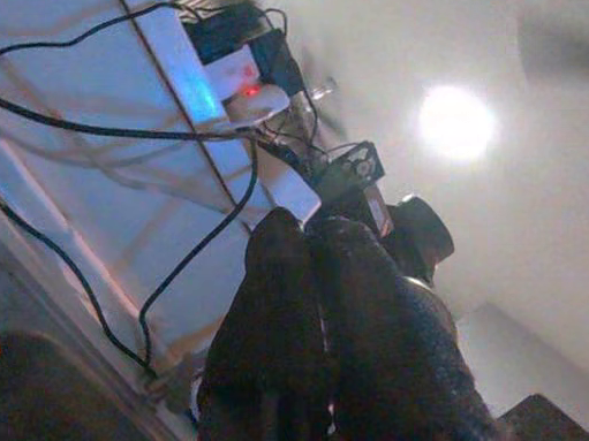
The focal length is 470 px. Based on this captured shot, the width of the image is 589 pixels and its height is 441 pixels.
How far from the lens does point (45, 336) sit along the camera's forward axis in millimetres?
401

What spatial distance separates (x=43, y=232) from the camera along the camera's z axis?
458 millimetres

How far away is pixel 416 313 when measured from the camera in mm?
68

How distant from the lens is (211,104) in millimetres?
444

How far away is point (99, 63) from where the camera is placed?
1.313 ft

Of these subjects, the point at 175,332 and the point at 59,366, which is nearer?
the point at 59,366

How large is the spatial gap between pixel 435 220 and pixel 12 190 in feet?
2.085

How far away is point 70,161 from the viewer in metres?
0.446

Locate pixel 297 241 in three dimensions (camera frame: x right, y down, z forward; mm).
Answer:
(0, 4, 86)

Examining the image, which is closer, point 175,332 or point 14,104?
point 14,104

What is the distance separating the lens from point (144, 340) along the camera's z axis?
1.785 feet

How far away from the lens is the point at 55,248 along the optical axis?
1.532 feet

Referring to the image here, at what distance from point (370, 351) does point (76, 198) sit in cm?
46.5

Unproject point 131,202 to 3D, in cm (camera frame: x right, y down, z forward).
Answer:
(-17.1, -1.9, 48.4)

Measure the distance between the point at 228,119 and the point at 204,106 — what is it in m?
0.027

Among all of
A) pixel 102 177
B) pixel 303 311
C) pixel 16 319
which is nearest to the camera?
pixel 303 311

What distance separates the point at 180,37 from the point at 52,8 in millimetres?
107

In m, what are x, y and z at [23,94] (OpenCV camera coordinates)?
(-0.239, -0.111, 0.395)

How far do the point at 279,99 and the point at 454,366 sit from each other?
441 millimetres

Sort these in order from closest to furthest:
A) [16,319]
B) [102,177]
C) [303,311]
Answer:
[303,311] → [16,319] → [102,177]

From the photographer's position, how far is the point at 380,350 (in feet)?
0.209

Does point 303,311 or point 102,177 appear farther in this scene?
point 102,177

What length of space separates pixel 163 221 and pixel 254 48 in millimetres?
212
